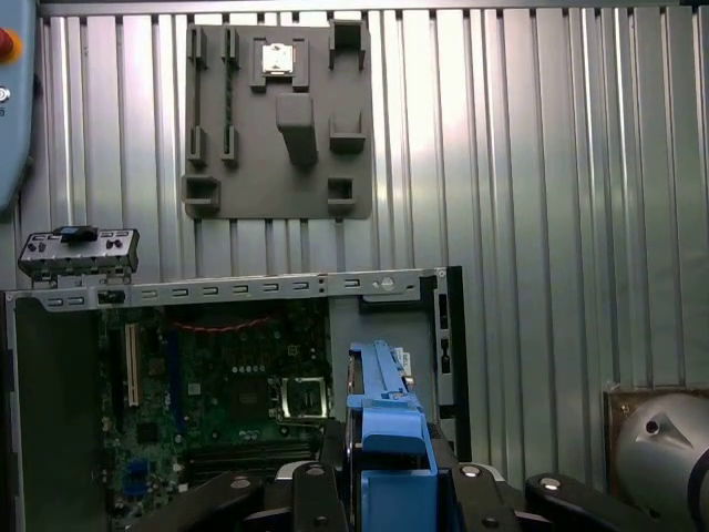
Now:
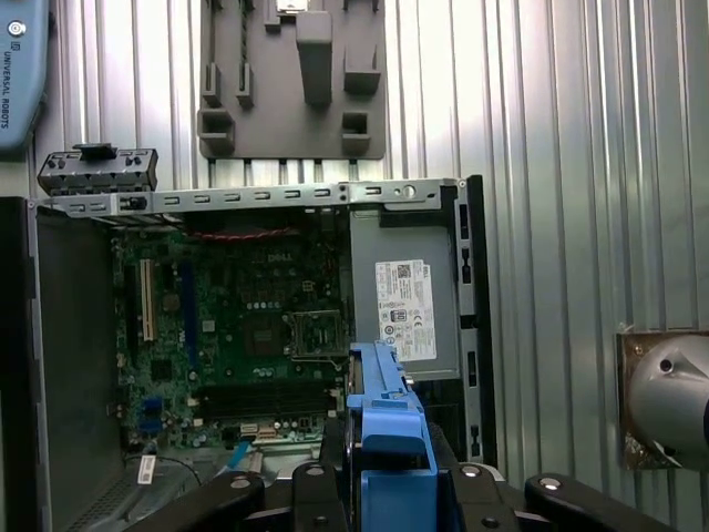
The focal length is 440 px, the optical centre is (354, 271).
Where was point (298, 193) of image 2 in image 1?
[276, 286]
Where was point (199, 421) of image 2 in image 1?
[185, 486]
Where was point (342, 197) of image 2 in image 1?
[321, 290]
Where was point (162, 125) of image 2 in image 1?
[147, 183]
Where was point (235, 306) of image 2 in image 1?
[220, 369]
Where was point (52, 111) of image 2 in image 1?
[38, 170]
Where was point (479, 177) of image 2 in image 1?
[458, 268]
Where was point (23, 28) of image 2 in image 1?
[8, 93]
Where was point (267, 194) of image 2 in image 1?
[245, 287]
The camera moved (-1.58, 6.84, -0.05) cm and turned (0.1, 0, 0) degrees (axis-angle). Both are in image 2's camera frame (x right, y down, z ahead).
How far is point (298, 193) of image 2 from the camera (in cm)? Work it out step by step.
Match in image 1: (276, 286)
Lens distortion: small
Without the rotation = (276, 286) rotated by (-0.1, 0, 0) degrees = (276, 287)
Disparity in y = 287 - 193 = 94 px
Pixels from centre = 287 - 271 = 16 px
Depth = (focal length * move down - pixels from centre * move ahead) / disparity = (440 * 6.84 - 16 * (-0.05)) / 94 = (3009.6 - (-0.8)) / 94 = 3010.4 / 94 = 32.0 cm
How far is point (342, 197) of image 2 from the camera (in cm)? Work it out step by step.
Match in image 1: (321, 290)
Lens distortion: small
Without the rotation = (321, 290) rotated by (-0.1, 0, 0) degrees = (321, 291)
Disparity in y = 291 - 197 = 94 px
Pixels from centre = 291 - 271 = 20 px
Depth = (focal length * move down - pixels from centre * move ahead) / disparity = (440 * 6.84 - 20 * (-0.05)) / 94 = (3009.6 - (-1)) / 94 = 3010.6 / 94 = 32.0 cm
